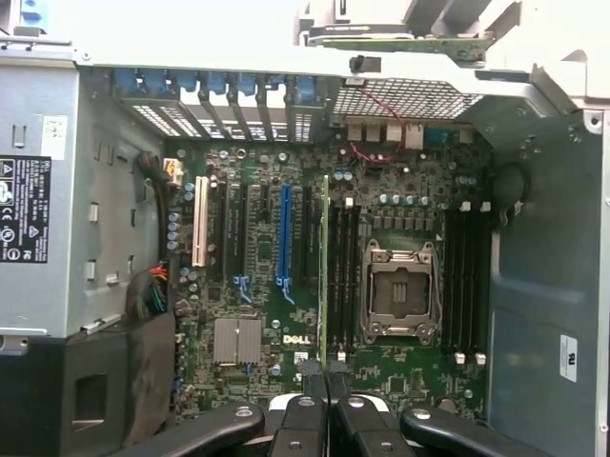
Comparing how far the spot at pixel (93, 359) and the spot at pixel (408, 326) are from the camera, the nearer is the spot at pixel (93, 359).
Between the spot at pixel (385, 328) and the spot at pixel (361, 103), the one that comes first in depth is the spot at pixel (361, 103).
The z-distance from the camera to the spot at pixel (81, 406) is 9.3 in.
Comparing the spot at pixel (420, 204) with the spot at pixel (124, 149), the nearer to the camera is the spot at pixel (124, 149).
